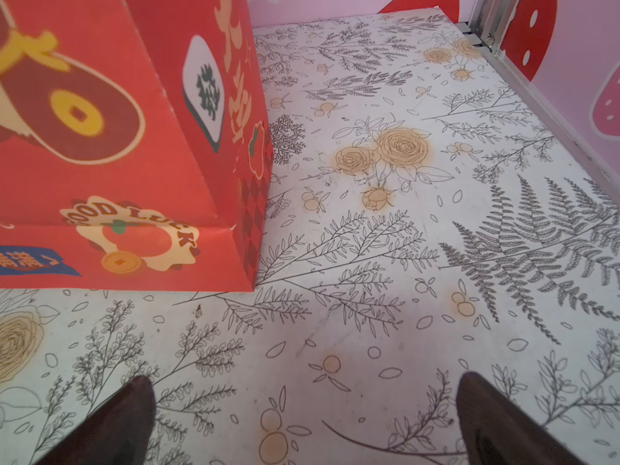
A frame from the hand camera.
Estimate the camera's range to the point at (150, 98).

About 8.9 centimeters.

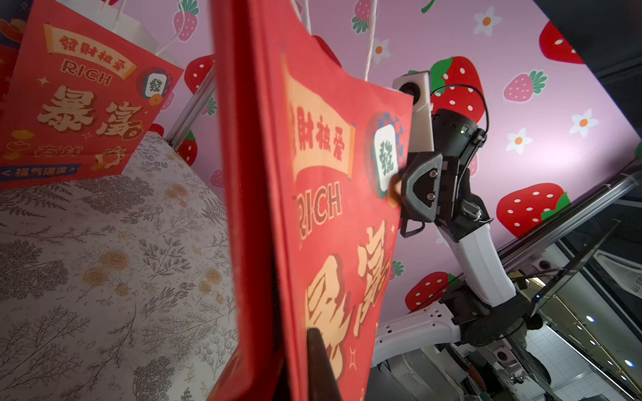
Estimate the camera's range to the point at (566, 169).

About 57.9 centimeters.

